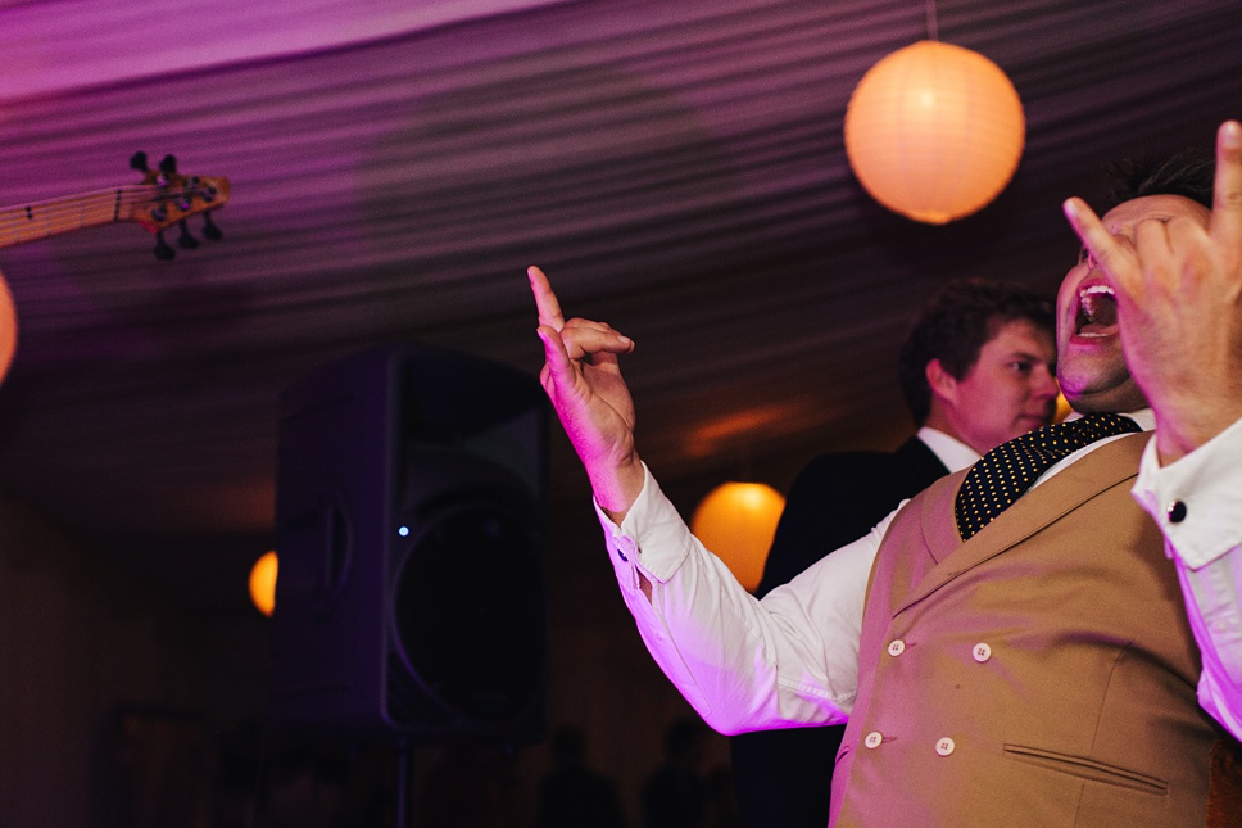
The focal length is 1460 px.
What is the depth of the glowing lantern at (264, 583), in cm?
663.1
